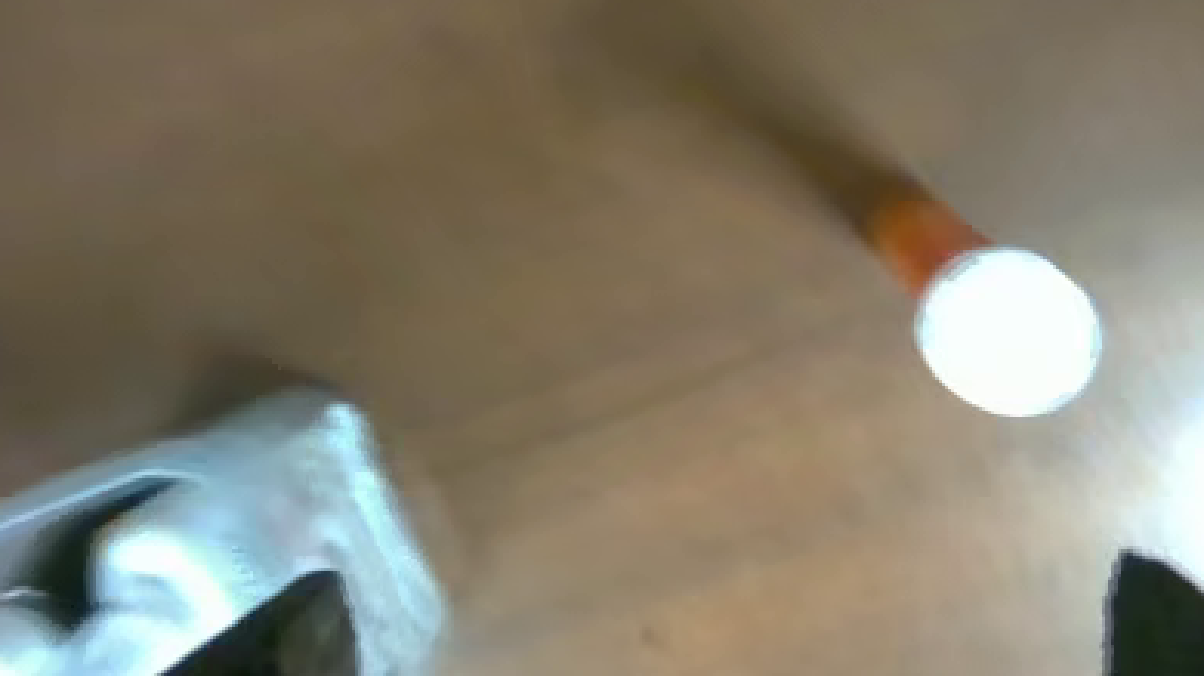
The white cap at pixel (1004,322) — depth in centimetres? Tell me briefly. About 21.5 centimeters from the camera.
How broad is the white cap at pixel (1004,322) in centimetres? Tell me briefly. Maybe 3.9 centimeters.
